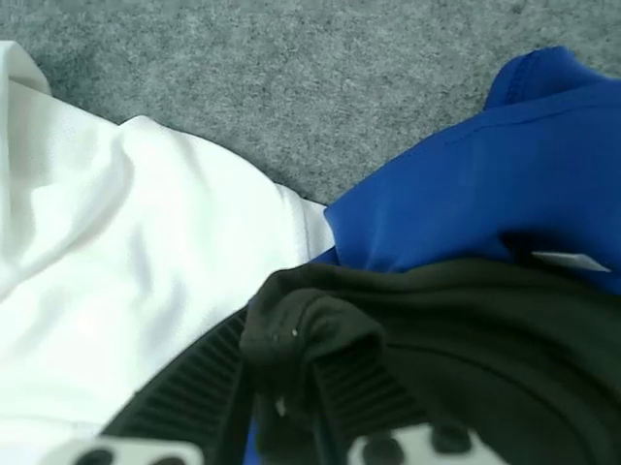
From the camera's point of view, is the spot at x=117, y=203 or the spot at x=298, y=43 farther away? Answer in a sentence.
Checking the spot at x=298, y=43 against the spot at x=117, y=203, the farther from the camera turns out to be the spot at x=298, y=43.
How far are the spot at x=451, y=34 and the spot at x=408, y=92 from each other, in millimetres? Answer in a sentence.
The vector from the spot at x=451, y=34 to the spot at x=408, y=92 has a length of 33 mm.
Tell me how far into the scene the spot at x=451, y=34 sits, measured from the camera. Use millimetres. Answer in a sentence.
Looking through the camera, the spot at x=451, y=34 is about 195 mm away.
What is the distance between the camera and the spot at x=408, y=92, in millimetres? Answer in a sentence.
The photo places the spot at x=408, y=92 at a depth of 192 mm.
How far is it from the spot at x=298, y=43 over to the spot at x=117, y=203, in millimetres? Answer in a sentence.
The spot at x=117, y=203 lies at a distance from the spot at x=298, y=43 of about 107 mm.
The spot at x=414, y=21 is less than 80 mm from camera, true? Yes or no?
no
